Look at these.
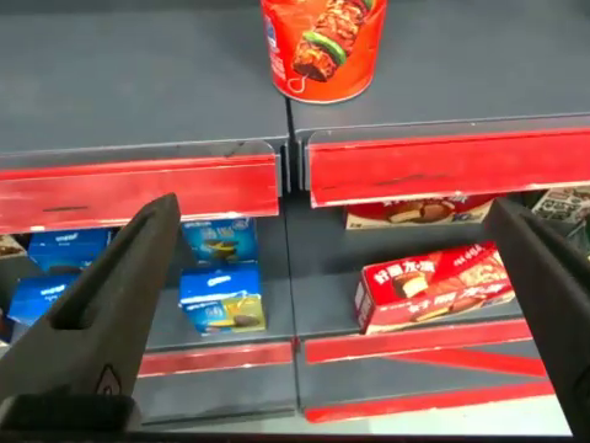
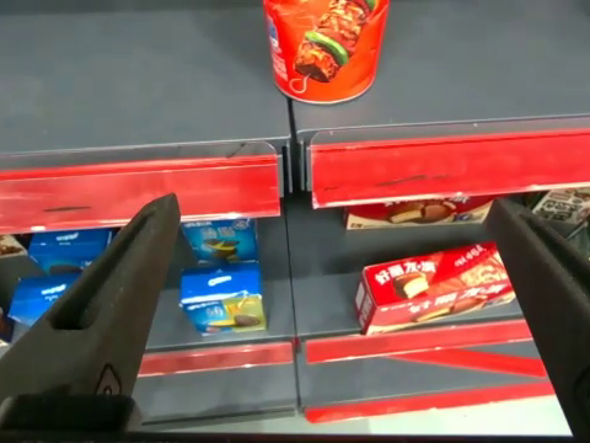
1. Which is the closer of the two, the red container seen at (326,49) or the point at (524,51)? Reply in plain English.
The red container seen at (326,49) is nearer the lens.
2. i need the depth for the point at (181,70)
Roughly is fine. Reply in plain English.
It's 260 mm away.
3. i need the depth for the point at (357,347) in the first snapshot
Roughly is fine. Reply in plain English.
Close to 578 mm.
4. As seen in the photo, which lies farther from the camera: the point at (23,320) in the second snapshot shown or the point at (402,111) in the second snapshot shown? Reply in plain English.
That would be the point at (23,320) in the second snapshot shown.
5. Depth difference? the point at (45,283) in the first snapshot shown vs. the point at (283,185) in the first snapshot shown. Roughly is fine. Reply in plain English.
It's 243 mm farther away.
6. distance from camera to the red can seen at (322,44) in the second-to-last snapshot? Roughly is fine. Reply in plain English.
211 mm from the camera.
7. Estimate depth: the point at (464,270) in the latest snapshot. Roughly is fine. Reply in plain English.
Its depth is about 504 mm.
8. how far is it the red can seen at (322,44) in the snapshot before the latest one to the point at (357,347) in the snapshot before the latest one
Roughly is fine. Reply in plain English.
roughly 466 mm
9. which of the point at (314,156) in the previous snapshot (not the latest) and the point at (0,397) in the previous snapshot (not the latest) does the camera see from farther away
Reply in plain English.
The farther one is the point at (314,156) in the previous snapshot (not the latest).
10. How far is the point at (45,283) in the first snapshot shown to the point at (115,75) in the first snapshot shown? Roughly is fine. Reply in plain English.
Approximately 336 mm.
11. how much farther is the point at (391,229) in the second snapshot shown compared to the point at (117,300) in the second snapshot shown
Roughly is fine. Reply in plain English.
565 mm, approximately.
